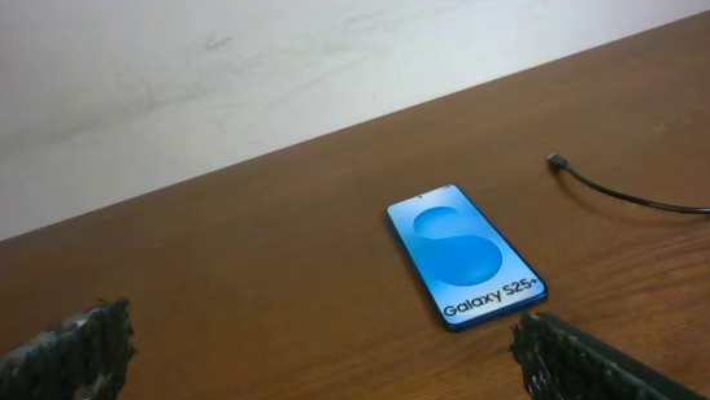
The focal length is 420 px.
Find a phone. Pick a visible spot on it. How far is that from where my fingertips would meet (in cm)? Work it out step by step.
Where the fingertips would meet: at (328, 330), depth ≈ 9.5 cm
Phone: at (482, 283), depth ≈ 30.5 cm
Forward = object depth - fingertip depth = 30.5 - 9.5 = 21.0 cm
Right of the fingertips ≈ 11.0 cm
Down from the fingertips ≈ 4.1 cm
Straight-line distance = √(forward² + right² + down²) = √(21.0² + 11.0² + 4.1²) = 24.1 cm
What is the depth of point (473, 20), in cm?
58.7
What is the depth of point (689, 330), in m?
0.244
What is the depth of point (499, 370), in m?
0.256
